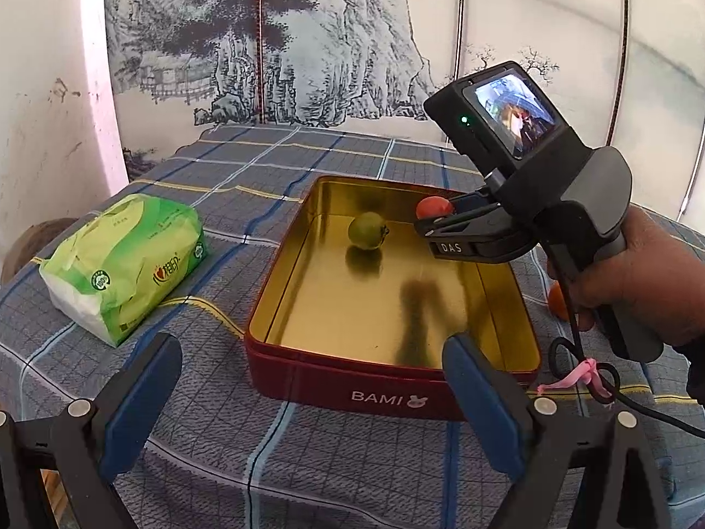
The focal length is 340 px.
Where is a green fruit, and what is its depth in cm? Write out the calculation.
Position in the image: (368, 231)
Opposite edges: (358, 247), (378, 214)
Span in the image = sqrt((378 - 358)^2 + (247 - 214)^2) = 39 px
Real span ≈ 3.7 cm
Depth = focal length * real span / span in the image = 340 * 3.7 / 39 = 32.3 cm
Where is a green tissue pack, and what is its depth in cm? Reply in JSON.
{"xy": [116, 268], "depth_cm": 21.9}
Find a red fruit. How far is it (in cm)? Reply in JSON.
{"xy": [431, 207], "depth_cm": 28.3}
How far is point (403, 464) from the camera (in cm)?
15.0
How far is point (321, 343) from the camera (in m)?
0.232
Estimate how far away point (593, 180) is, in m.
0.128
